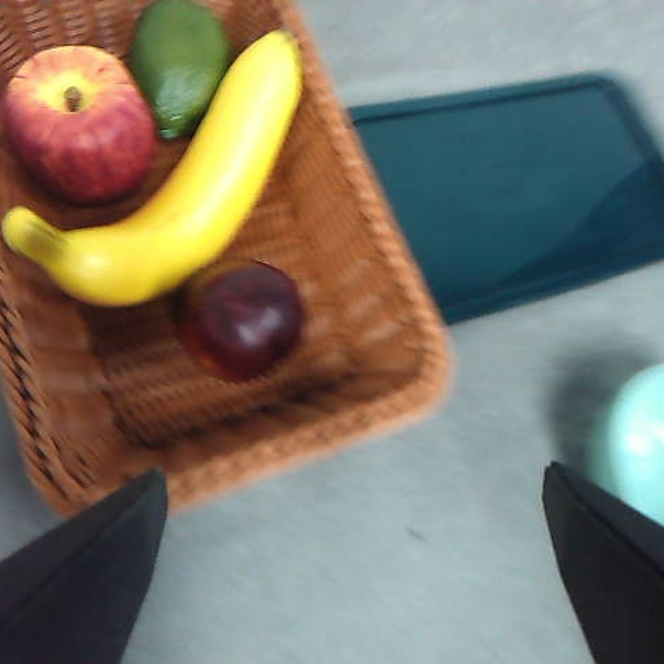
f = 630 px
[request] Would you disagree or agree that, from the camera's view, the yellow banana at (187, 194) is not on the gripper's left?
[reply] disagree
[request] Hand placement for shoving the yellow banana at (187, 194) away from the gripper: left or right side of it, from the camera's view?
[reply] right
